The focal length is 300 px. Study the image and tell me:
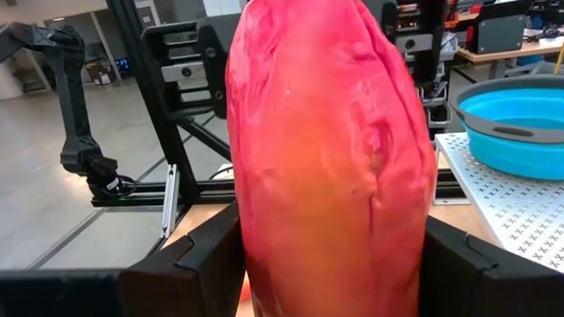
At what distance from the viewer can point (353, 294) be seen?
0.233 feet

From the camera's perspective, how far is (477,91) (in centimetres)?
41.7

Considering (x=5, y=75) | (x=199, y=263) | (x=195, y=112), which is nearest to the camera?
(x=199, y=263)

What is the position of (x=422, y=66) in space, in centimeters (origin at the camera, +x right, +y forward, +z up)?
(9.3, 19.3, 6.1)

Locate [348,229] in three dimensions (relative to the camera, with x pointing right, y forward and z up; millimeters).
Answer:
(15, 68, -16)

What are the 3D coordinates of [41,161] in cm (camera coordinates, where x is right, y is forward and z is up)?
(-292.6, 358.5, -3.9)

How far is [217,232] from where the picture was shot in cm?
7.6

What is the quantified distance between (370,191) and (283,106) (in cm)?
2.8

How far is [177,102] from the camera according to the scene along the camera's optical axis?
0.199 metres

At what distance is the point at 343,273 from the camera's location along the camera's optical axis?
0.229 feet

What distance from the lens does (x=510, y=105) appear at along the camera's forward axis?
42.0cm

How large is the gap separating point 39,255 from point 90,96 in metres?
4.361

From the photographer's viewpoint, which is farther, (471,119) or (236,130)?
(471,119)

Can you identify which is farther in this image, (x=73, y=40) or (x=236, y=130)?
(x=73, y=40)

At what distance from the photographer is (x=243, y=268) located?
9.0 cm

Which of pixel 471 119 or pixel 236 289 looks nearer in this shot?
pixel 236 289

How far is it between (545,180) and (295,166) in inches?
15.74

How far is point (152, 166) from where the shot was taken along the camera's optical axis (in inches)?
115.68

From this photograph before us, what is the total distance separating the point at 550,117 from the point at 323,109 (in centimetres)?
50.0

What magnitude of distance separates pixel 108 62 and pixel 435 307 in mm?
6433

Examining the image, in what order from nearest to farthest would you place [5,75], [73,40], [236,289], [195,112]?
[236,289] < [195,112] < [73,40] < [5,75]

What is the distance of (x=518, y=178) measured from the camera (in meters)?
0.345

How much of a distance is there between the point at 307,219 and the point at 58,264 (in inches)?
90.90
